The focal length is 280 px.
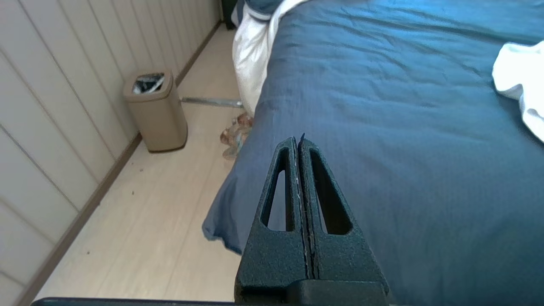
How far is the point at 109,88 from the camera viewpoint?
98.6cm

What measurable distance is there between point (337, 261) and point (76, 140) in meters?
1.023

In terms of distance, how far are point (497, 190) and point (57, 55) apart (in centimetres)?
104.4

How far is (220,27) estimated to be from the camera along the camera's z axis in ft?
6.575

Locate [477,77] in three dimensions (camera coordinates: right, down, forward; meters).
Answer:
(0.360, -0.140, 0.484)

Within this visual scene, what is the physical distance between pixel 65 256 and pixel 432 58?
1.126 metres

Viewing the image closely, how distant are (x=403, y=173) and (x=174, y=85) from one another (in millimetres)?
942

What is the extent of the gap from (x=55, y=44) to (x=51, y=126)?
228mm

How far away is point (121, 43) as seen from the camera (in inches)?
40.48

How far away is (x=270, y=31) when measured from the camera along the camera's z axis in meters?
0.831

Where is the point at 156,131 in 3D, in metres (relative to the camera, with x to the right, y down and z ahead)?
(-0.446, -0.101, 1.064)

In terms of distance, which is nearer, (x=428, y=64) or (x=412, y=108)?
(x=412, y=108)

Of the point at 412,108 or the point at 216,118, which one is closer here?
the point at 412,108

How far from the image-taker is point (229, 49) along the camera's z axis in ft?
5.764

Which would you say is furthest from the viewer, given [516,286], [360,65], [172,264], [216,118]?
[216,118]

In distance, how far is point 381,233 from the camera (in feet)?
1.106

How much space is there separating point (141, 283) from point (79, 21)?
0.808m

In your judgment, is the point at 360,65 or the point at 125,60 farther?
the point at 125,60

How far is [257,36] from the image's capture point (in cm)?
86.8

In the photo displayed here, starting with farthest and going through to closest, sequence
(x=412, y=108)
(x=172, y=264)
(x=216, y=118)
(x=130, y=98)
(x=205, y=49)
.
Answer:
(x=205, y=49) → (x=216, y=118) → (x=130, y=98) → (x=172, y=264) → (x=412, y=108)

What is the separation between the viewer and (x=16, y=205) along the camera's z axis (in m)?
0.726

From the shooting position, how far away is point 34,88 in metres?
0.730

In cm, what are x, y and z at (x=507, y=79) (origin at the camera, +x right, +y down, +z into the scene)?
(38.7, -12.8, 45.3)
